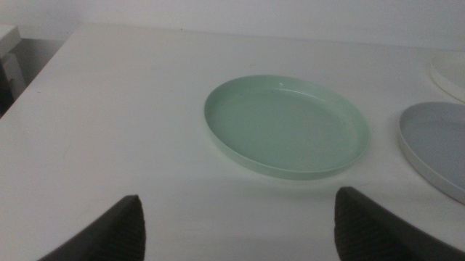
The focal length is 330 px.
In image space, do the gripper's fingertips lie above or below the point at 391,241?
Above
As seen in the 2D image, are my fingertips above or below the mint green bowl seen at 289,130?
Below
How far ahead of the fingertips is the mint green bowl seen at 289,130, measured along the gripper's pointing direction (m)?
0.248 m
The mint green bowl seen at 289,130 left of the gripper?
No
